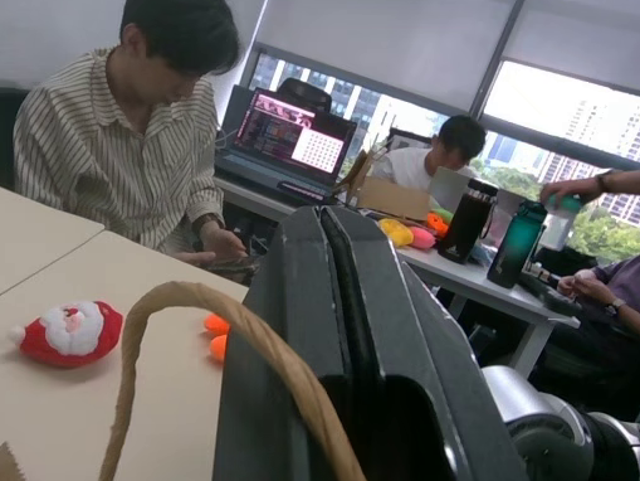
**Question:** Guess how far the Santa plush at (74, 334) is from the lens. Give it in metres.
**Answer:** 0.406 meters.

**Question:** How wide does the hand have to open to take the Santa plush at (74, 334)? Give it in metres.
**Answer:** 0.054 meters.

